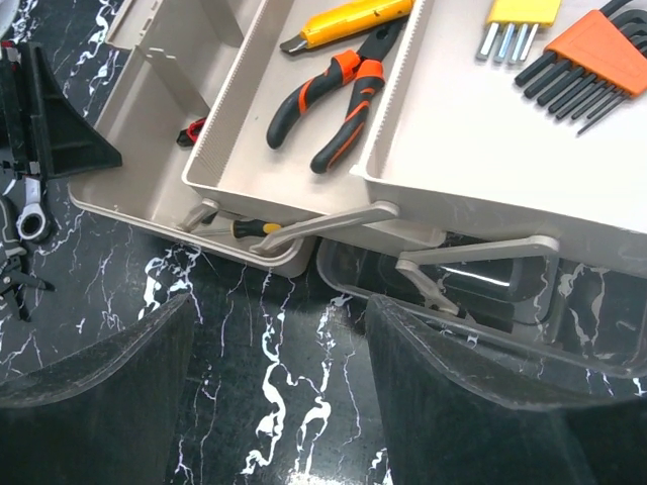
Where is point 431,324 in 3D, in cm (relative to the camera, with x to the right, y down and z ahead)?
(9.4, 7.3, 39.7)

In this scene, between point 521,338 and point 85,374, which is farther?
point 521,338

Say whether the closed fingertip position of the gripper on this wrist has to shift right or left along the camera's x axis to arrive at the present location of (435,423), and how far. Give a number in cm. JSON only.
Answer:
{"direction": "right", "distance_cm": 4.2}

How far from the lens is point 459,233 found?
23.7cm

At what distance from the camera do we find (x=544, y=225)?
198 mm

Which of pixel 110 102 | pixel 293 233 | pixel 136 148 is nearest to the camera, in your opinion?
pixel 293 233

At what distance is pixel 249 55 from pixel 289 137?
6.6cm

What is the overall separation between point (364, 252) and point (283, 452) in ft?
0.637

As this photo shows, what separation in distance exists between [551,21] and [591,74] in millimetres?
36

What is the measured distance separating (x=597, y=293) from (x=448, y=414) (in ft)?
1.244

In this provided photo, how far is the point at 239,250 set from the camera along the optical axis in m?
0.322

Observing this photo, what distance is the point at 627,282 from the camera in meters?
0.392

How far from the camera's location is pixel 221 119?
30.5 cm

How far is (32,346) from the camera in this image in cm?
43.5

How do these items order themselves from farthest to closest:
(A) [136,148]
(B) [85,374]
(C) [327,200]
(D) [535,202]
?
1. (A) [136,148]
2. (C) [327,200]
3. (D) [535,202]
4. (B) [85,374]

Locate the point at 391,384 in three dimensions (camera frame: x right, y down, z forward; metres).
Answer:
(0.017, 0.037, 0.115)

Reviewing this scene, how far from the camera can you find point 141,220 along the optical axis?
344mm

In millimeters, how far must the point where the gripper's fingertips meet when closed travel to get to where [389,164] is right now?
118

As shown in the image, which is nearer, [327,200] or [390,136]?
[390,136]

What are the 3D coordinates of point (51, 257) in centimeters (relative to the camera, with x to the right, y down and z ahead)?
(-30.7, 1.6, 46.6)

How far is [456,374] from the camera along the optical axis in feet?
0.268

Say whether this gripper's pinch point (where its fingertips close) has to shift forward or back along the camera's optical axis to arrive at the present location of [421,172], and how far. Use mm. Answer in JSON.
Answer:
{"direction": "forward", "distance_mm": 87}

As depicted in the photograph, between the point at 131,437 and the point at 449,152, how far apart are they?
203mm

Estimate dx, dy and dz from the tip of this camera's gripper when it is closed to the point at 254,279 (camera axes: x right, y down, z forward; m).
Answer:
(-0.048, 0.017, 0.283)

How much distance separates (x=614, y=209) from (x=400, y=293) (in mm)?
213

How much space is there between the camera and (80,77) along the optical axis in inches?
21.40
